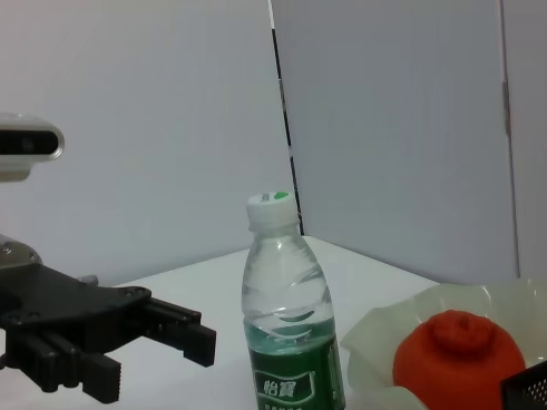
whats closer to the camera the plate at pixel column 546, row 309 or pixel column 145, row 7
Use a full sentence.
Of the two, the plate at pixel column 546, row 309 and pixel column 145, row 7, the one nearest the camera is the plate at pixel column 546, row 309.
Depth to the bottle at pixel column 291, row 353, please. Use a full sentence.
The z-distance from the camera to the bottle at pixel column 291, row 353 is 424 mm.
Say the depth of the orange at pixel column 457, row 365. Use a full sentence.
The camera depth at the orange at pixel column 457, row 365 is 453 mm.
